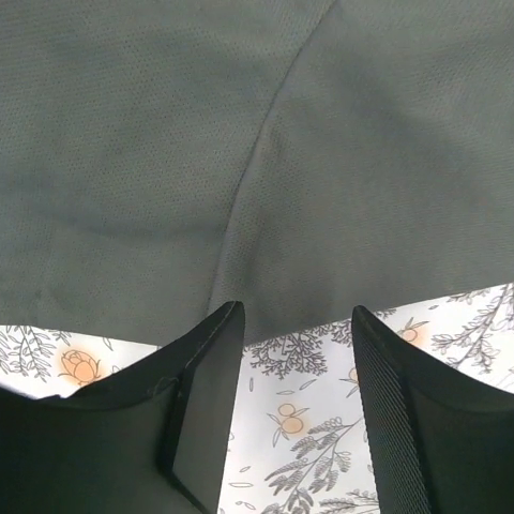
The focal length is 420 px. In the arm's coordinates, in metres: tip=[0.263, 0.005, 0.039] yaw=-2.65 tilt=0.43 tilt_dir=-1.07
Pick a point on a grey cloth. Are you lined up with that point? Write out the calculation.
Grey cloth: at (301, 160)
Spot straight below the gripper: (296, 274)
Gap right in the picture: about 0.002 m
Gap up in the picture: about 0.046 m
Picture right, in the arm's axes = (cos(yaw), sin(yaw)) = (cos(-2.65), sin(-2.65)) = (-0.882, -0.472)
Picture up, in the arm's axes = (-sin(yaw), cos(yaw)) = (0.472, -0.882)
Move = gap right * picture right + gap up * picture up = 0.002 * (-0.882, -0.472) + 0.046 * (0.472, -0.882) = (0.020, -0.042) m
New position = tip + move = (0.263, 0.005) + (0.020, -0.042) = (0.283, -0.037) m
Distance to move = sqrt(0.020^2 + (-0.042)^2) = 0.047 m
Lined up (within 0.02 m)? 0.047 >= 0.02, so no
